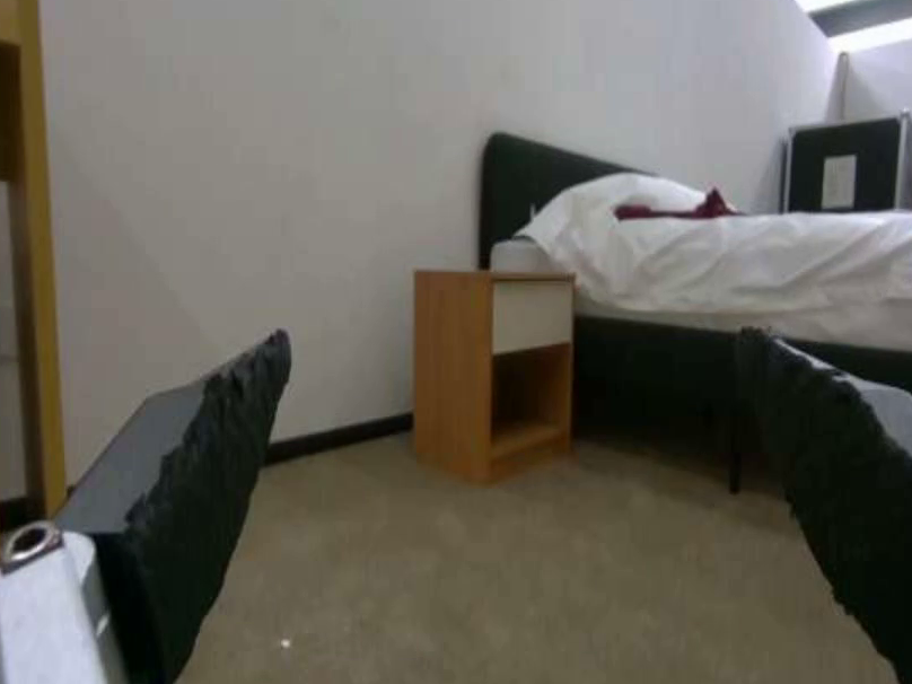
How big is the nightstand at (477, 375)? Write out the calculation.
Physical size ≈ 49.8 cm
Endpoints: (414, 375), (572, 377)
Size in the image = √((572 - 414)² + (377 - 375)²) = 158 px
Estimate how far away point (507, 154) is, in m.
2.147
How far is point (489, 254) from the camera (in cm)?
216.9
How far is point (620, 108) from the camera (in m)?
2.712
